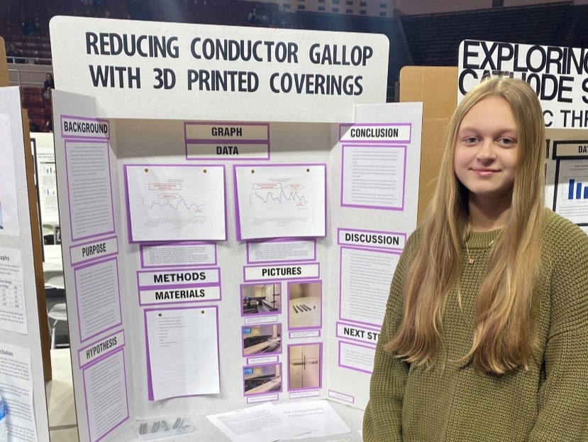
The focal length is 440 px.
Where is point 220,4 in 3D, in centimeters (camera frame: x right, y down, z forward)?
(-90, -265, 551)

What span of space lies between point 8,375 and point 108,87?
809mm

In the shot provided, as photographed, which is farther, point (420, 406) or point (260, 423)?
point (260, 423)

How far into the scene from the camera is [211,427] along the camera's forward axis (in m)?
1.43

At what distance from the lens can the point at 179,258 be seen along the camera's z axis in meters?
1.43

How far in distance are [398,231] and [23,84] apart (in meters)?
4.90

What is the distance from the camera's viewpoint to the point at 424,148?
1.36 meters

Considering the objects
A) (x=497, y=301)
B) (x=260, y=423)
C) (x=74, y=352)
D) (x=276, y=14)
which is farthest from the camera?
(x=276, y=14)

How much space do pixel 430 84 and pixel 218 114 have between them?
66cm

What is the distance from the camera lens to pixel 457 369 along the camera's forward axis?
0.92 m

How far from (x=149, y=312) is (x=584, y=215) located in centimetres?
159

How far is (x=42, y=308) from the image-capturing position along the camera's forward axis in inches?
59.8

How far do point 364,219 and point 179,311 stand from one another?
26.2 inches

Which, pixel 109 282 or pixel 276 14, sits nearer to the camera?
pixel 109 282

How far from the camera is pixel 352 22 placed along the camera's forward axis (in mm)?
5646

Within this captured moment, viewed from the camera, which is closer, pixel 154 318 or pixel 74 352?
pixel 74 352

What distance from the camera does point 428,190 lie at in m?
1.36

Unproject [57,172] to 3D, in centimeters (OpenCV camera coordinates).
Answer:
(-58, -12, 111)

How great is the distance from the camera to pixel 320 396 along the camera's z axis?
5.19 feet

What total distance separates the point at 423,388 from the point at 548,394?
0.82ft

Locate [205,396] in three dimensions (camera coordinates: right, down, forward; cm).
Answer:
(-30, 59, 151)

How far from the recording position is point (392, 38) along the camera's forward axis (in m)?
5.61

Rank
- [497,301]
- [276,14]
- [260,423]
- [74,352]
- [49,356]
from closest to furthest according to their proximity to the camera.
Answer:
[497,301] < [74,352] < [260,423] < [49,356] < [276,14]
